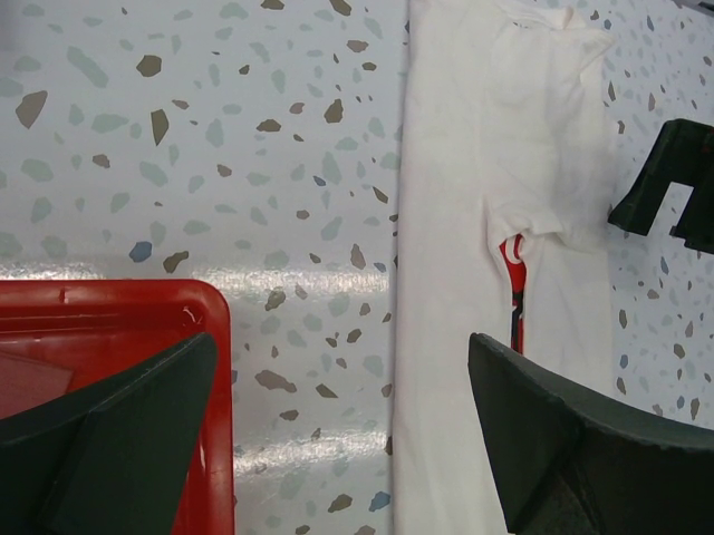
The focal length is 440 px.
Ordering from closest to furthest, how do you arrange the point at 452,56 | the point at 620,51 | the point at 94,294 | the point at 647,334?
the point at 94,294 → the point at 452,56 → the point at 647,334 → the point at 620,51

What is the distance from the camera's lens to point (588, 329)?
0.436 meters

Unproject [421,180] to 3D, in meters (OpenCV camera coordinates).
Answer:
(0.050, -0.081, 0.385)

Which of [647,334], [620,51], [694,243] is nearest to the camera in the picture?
[694,243]

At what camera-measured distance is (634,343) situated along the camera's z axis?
1.540 feet

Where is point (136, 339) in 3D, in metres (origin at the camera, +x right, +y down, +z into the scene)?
(-0.145, 0.044, 0.276)

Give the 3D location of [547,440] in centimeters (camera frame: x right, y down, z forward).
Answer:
(3.7, 3.4, 8.7)

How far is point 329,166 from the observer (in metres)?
0.352

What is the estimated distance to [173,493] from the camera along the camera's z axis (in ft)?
0.373

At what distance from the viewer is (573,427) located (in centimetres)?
7.6

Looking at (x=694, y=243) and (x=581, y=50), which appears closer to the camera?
(x=694, y=243)

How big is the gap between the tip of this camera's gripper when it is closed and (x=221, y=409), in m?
0.108

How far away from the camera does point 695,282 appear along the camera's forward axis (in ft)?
1.737

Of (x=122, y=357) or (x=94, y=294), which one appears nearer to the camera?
(x=94, y=294)

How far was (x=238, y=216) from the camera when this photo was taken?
317 millimetres

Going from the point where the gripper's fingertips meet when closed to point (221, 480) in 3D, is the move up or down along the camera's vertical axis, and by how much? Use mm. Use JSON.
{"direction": "down", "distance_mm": 81}

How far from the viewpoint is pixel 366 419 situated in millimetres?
334

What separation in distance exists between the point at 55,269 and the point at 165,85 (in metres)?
0.147

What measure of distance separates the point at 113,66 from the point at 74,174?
0.082 m

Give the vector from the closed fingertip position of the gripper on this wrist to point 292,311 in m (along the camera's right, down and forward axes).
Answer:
(-0.045, 0.006, 0.175)

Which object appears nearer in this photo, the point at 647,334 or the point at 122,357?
the point at 122,357

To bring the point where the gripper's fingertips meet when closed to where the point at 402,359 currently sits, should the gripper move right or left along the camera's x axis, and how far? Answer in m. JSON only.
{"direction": "right", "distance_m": 0.039}

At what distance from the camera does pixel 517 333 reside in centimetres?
40.0

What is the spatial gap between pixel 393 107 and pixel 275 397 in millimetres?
263

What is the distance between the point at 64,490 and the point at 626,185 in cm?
57.4

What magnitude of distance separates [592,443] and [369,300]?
0.282 meters

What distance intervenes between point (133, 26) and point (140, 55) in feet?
0.072
